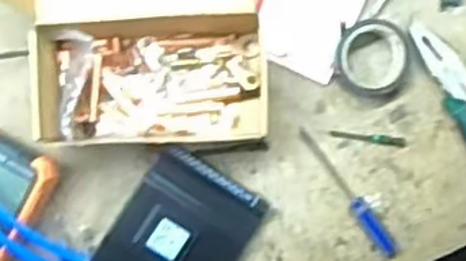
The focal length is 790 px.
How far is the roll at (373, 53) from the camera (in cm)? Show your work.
Edges: (374, 17), (374, 100)
Physical size ≈ 6.8 cm
Size in the image = 100 - 17 = 83 px
Distance from the camera = focal length * physical size / size in the image = 790 * 6.8 / 83 = 64.7 cm
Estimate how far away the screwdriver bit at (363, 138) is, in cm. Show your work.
Edges: (329, 133), (406, 143)
Physical size ≈ 6.6 cm
Size in the image = sqrt((406 - 329)^2 + (143 - 133)^2) = 78 px
Distance from the camera = focal length * physical size / size in the image = 790 * 6.6 / 78 = 66.8 cm
